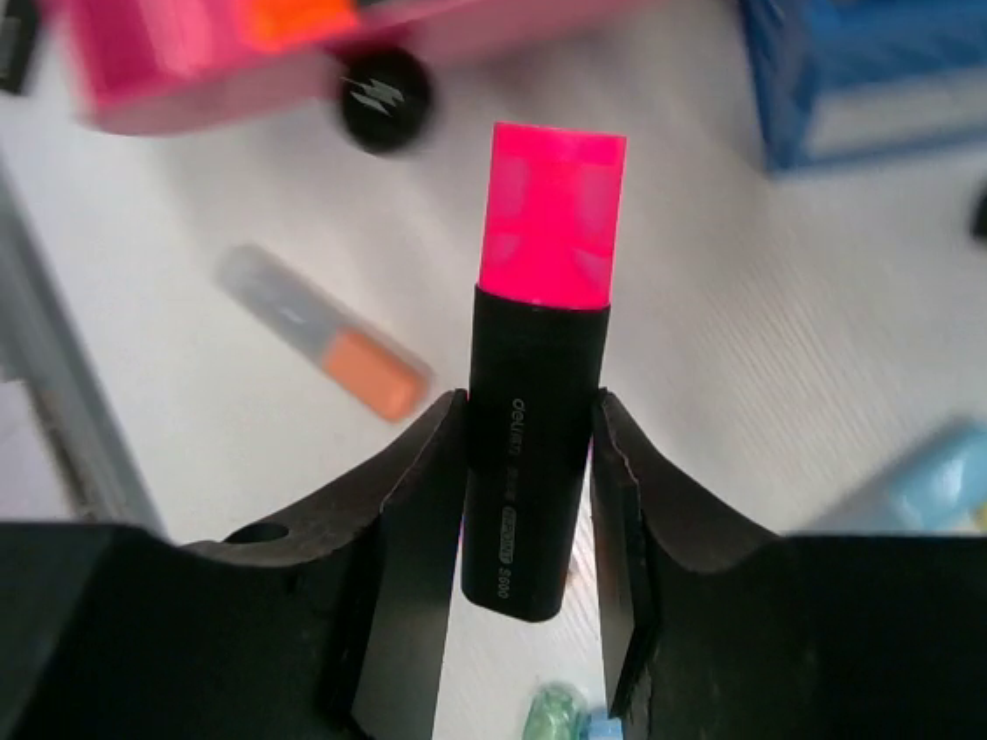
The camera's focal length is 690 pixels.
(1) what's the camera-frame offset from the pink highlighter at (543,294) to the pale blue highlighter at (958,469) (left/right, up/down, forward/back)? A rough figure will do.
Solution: 0.15 meters to the right, 0.06 meters down, 0.11 meters forward
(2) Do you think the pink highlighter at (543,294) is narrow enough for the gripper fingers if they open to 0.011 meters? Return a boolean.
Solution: False
